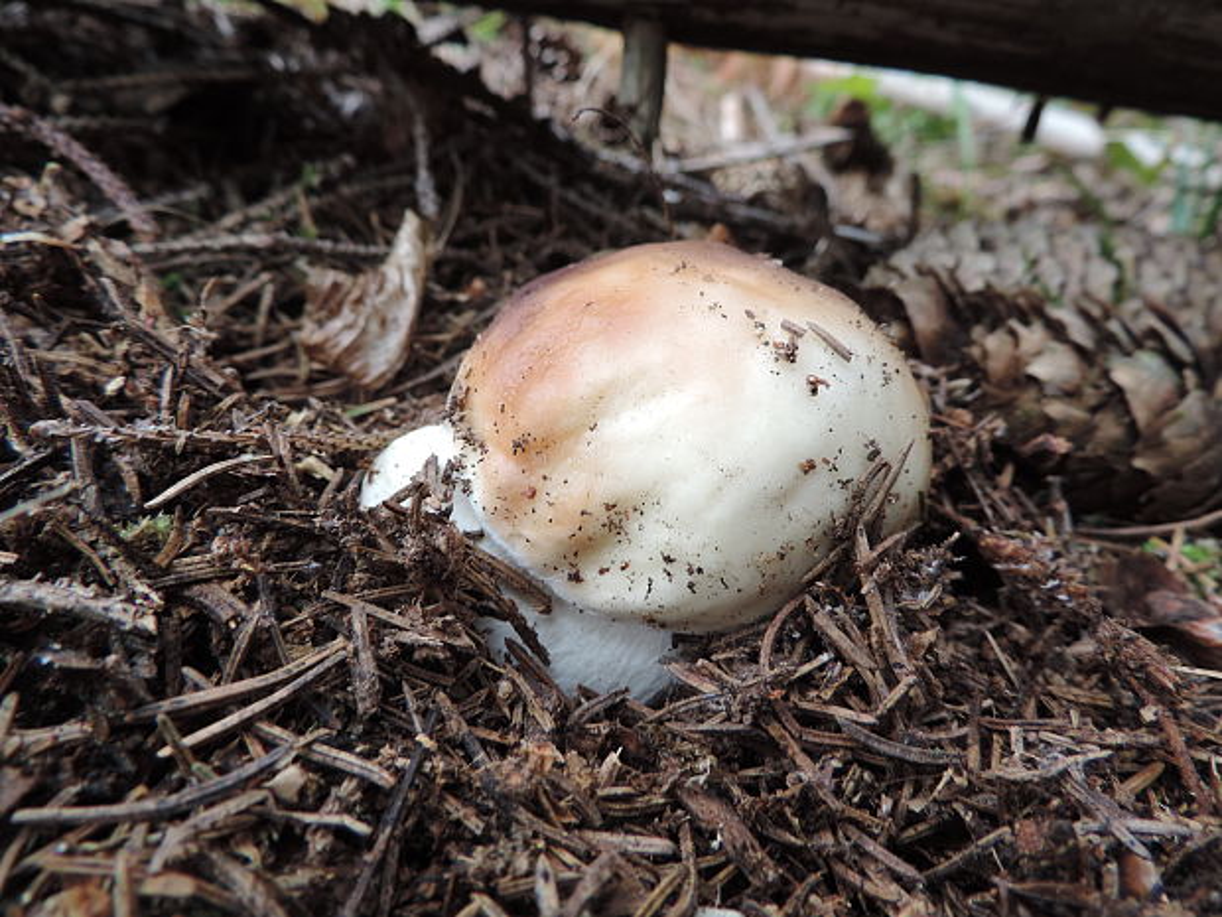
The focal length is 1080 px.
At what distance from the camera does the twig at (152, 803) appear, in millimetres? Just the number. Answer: 99
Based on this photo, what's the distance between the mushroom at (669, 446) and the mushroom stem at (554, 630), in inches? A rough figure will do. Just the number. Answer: 1
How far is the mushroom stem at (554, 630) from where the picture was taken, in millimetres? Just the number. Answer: 128
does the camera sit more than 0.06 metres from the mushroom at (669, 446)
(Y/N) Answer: Y
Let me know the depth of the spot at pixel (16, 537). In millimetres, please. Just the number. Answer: 112
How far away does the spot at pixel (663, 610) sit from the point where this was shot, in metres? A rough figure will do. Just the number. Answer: 0.12
